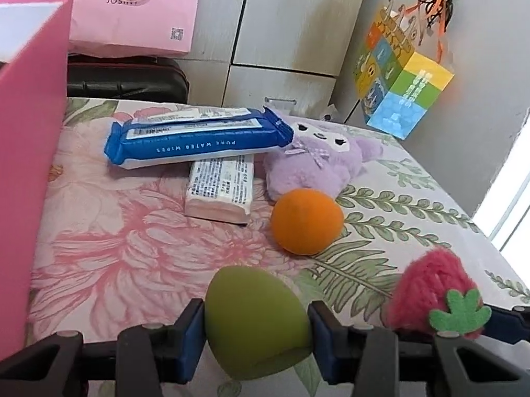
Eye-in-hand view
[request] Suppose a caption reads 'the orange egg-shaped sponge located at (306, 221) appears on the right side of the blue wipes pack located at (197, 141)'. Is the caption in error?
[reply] No.
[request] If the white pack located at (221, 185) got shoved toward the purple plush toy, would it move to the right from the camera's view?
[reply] Yes.
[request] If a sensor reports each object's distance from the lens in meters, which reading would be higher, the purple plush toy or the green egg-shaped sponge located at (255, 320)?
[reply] The purple plush toy.
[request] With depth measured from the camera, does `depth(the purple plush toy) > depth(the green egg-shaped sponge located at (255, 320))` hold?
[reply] Yes.
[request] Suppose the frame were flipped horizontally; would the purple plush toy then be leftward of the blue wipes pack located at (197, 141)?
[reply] Yes.
